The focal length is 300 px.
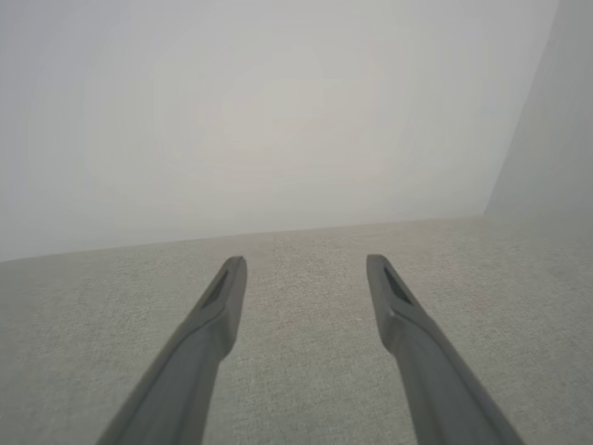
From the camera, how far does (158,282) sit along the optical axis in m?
0.303

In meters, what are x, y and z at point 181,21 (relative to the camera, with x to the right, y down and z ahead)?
(-0.157, -0.276, 0.407)

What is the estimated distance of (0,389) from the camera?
20.6 centimetres

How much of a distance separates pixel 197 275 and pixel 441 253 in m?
0.272

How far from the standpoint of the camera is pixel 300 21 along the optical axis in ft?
1.449

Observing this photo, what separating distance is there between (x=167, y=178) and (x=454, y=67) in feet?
1.812

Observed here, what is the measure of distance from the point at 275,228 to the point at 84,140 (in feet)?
1.117

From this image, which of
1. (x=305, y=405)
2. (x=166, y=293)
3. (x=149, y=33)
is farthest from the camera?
(x=149, y=33)

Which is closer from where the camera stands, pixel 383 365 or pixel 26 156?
pixel 383 365

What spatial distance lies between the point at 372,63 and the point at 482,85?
250 millimetres

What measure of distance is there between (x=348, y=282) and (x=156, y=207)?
1.260 ft

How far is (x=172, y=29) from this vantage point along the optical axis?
0.409m

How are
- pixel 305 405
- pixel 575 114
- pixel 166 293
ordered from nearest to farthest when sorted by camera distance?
pixel 305 405
pixel 166 293
pixel 575 114

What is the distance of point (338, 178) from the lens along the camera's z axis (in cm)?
58.8

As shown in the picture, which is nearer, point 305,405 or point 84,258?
point 305,405

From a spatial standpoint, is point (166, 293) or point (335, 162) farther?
point (335, 162)

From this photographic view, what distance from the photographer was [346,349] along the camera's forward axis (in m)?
0.229

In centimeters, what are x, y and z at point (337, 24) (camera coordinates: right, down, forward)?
(6.4, -30.9, 45.5)

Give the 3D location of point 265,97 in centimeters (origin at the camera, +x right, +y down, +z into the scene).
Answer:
(-5.1, -20.3, 48.6)

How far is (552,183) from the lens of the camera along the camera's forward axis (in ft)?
2.075

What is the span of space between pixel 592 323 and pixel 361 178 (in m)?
0.414

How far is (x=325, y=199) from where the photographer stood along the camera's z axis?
60.3cm

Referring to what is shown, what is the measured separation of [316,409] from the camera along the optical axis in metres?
0.190
